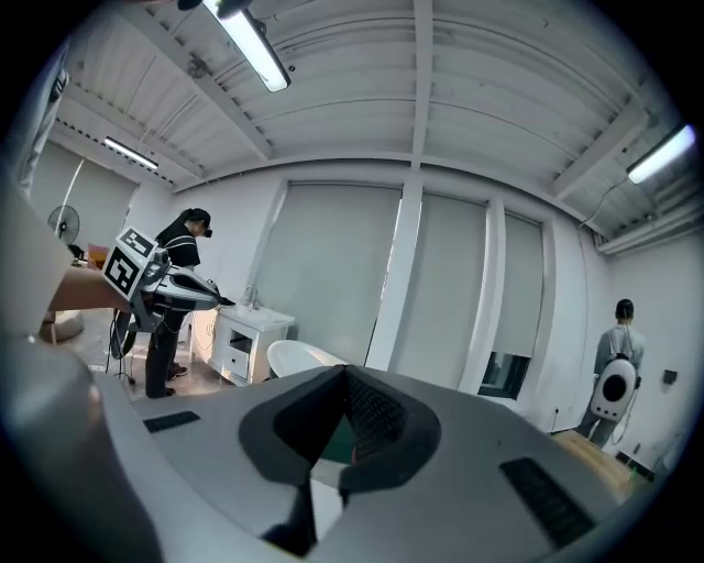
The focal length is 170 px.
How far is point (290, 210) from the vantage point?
194.8 cm

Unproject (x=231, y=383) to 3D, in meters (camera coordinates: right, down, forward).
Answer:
(-1.170, 1.006, 1.290)

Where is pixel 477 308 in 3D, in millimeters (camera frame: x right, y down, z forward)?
(1281, 267, 1411)

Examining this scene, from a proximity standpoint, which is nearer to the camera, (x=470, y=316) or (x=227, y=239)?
(x=470, y=316)

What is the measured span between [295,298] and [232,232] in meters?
1.304

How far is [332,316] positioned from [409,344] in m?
0.824

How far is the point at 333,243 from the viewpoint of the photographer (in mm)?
1776

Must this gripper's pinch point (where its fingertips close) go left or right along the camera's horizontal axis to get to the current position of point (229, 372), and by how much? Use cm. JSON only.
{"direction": "left", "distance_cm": 102.8}

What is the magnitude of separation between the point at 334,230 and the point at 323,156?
877mm

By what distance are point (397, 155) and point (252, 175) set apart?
2039 mm

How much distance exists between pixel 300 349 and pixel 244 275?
1.136 metres

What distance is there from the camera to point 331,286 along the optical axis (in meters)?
1.726

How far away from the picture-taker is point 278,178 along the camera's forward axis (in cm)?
187.7

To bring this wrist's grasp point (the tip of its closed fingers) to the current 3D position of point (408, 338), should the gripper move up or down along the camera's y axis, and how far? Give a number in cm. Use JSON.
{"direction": "down", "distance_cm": 49.8}

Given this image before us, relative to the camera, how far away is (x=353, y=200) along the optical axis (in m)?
1.793

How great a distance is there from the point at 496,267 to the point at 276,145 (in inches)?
111.10

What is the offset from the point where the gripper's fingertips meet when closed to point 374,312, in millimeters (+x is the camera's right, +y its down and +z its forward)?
(252, 255, 1507)

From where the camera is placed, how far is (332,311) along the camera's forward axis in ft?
5.557

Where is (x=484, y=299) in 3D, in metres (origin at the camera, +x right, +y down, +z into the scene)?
(1.305, 0.173, 1.347)

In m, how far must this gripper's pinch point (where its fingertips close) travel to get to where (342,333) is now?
1.617

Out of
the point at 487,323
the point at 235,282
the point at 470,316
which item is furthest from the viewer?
the point at 235,282

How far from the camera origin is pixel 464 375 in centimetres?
131.3

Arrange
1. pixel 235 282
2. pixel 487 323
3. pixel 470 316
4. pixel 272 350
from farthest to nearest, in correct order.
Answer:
pixel 235 282 > pixel 470 316 > pixel 487 323 > pixel 272 350

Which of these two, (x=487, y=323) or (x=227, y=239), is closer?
(x=487, y=323)

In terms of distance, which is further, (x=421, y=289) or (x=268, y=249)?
(x=268, y=249)

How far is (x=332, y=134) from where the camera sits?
4.728 feet

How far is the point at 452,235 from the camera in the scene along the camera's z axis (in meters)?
1.544
